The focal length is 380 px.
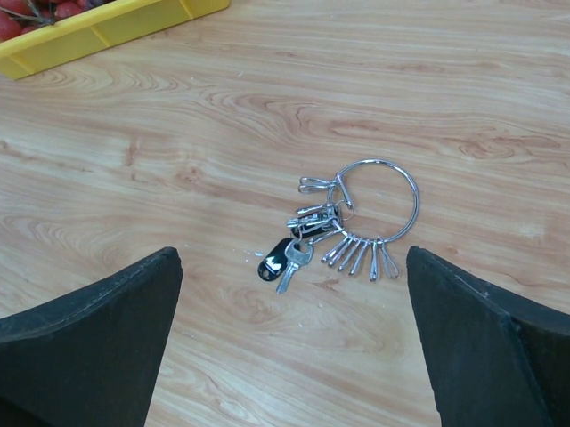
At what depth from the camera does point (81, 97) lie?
0.513 meters

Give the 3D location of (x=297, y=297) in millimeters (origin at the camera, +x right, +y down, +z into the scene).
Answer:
(11, 77, 351)

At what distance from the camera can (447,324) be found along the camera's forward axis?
0.108m

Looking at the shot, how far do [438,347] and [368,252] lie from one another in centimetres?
23.4

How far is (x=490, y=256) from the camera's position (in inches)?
12.47

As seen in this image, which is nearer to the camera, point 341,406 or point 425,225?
point 341,406

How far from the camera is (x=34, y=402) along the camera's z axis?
0.068 metres

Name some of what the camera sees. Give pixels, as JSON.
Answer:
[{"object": "keyring", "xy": [411, 197]}]

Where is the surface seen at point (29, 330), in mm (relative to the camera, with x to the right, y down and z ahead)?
(-49, 23, 75)

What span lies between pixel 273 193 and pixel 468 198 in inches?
7.23

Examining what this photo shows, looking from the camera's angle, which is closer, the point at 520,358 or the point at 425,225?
the point at 520,358

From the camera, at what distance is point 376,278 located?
1.104ft

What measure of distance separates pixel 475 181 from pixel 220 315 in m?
0.266

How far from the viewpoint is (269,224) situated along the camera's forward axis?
0.381 m

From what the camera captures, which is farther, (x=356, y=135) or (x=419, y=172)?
(x=356, y=135)

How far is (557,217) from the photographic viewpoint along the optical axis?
31.2 centimetres

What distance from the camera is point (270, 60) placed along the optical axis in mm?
445

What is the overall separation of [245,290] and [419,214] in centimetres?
17.7
